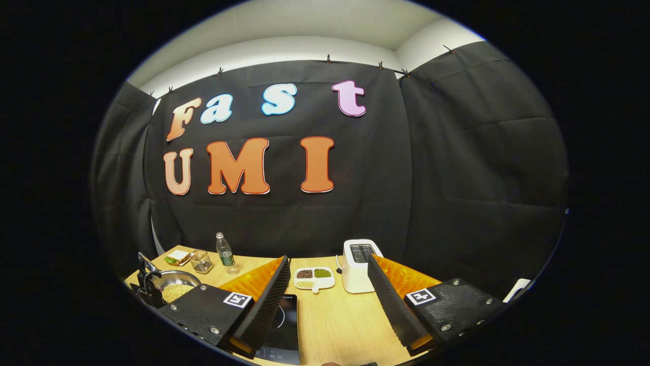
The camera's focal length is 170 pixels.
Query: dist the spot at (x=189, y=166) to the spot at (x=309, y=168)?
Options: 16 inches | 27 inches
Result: 27 inches
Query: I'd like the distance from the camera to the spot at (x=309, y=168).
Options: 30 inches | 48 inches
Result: 30 inches
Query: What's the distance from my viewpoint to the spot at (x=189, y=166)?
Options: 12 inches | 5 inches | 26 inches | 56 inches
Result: 26 inches
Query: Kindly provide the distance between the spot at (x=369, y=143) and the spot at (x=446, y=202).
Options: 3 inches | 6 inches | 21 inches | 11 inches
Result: 21 inches
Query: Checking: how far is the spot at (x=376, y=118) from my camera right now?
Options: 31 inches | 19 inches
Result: 31 inches
